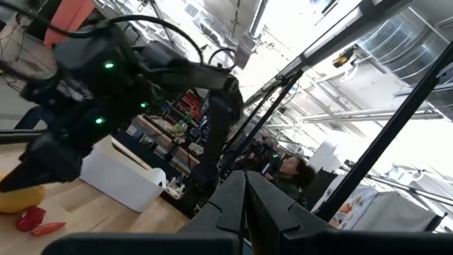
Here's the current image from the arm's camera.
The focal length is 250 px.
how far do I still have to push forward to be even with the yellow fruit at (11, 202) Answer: 17.6cm
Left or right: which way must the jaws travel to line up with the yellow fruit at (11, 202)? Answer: left
